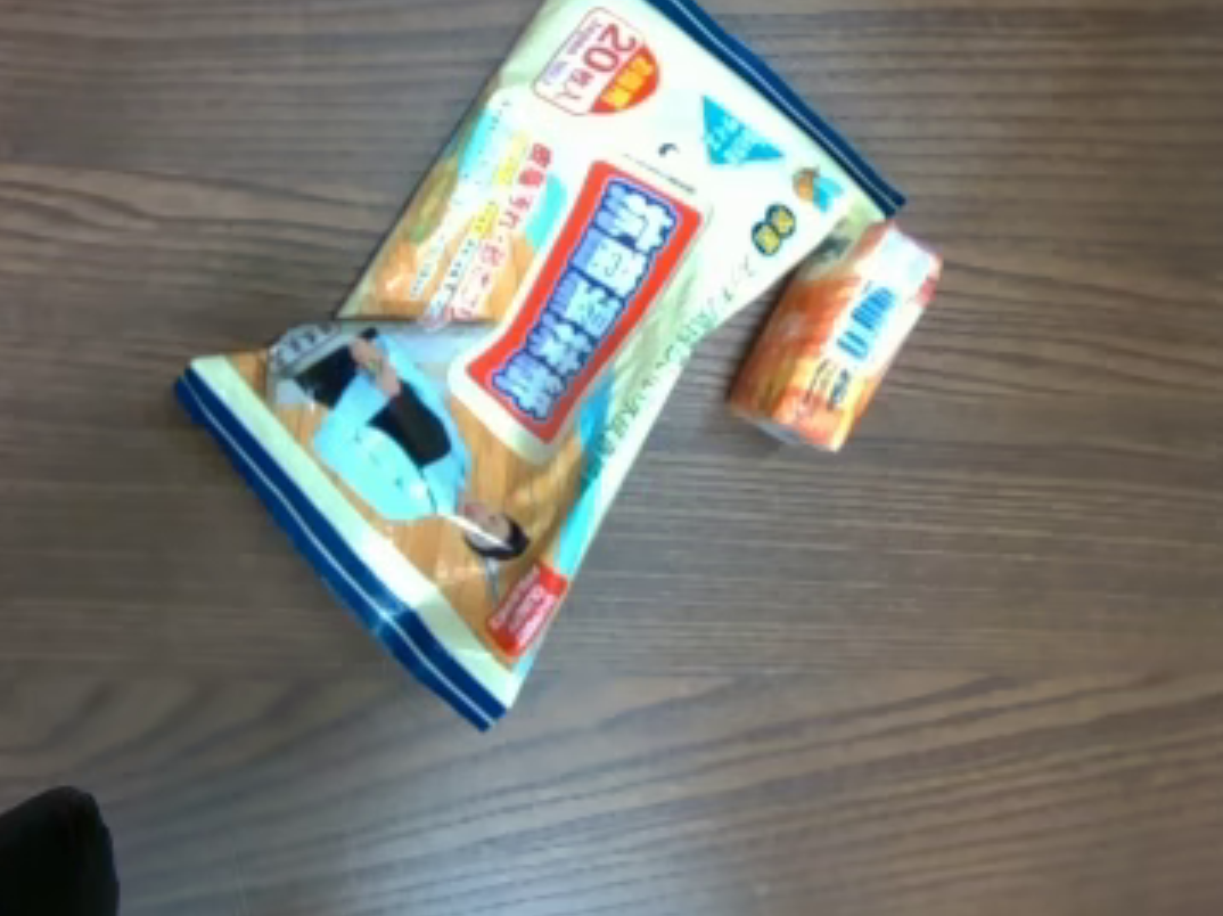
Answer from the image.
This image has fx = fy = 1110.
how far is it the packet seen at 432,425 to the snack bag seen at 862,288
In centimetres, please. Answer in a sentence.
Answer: The distance is about 14.2 cm.
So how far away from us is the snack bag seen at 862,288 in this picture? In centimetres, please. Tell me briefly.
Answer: Maybe 35.6 cm.
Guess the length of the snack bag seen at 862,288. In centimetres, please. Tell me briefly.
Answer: Maybe 7.7 cm.
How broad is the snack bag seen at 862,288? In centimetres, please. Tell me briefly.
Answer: Probably around 4.0 cm.
